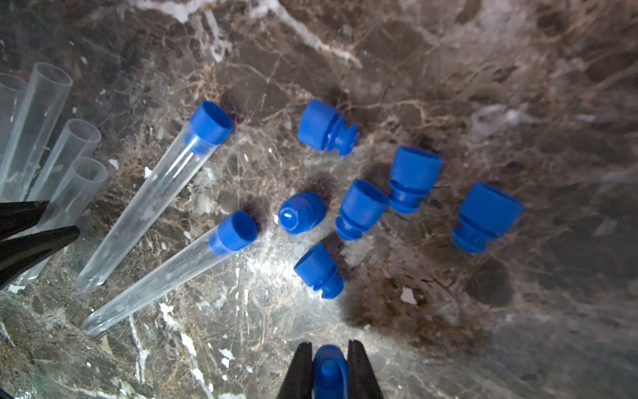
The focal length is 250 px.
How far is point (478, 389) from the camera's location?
9.6 centimetres

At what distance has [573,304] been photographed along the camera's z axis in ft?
0.267

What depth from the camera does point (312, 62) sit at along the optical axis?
10.3 centimetres

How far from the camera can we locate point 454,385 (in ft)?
0.325

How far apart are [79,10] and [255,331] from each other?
0.189 meters

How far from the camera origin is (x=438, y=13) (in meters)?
0.085

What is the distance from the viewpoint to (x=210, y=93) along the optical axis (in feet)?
0.400

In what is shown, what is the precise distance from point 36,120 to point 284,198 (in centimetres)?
17.6

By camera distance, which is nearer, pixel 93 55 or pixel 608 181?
pixel 608 181

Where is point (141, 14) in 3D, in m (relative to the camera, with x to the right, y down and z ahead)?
(-0.088, -0.085, 0.130)

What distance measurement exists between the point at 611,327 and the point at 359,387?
8.8 cm

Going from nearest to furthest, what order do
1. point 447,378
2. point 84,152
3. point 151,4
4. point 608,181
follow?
point 608,181
point 447,378
point 151,4
point 84,152

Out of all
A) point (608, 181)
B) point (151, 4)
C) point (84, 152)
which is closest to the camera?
point (608, 181)

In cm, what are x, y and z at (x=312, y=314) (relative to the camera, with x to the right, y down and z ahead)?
(-0.3, 5.3, 11.9)

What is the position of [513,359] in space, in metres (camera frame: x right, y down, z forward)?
(0.075, 0.057, 0.090)

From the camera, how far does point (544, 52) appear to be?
3.02 inches

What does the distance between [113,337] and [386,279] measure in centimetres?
20.6

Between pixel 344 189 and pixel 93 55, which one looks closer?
pixel 344 189

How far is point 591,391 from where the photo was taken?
0.082 m

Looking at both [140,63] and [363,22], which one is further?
[140,63]

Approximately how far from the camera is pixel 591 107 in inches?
2.92

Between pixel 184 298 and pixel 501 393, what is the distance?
164 millimetres

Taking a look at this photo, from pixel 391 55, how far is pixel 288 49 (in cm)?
4.2
